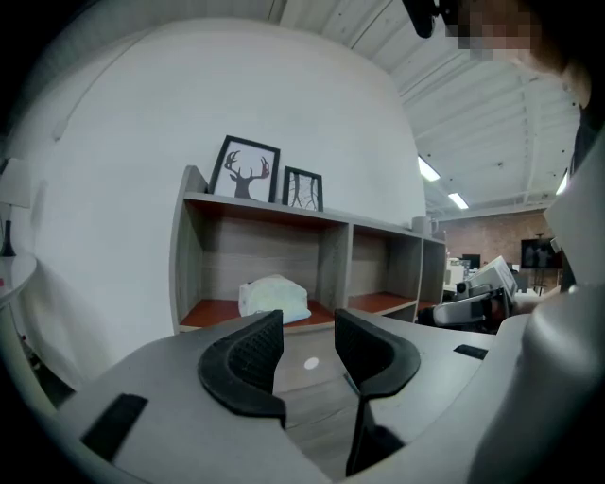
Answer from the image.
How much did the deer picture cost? I can't tell the deer picture's price from the photo.
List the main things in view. Shelf unit, two framed pictures, pale pack, black gripper fingers, lamp, screen
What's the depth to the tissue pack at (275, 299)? 9.4 inches from the camera.
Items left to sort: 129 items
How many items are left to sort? 129 items
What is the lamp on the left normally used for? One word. Lighting
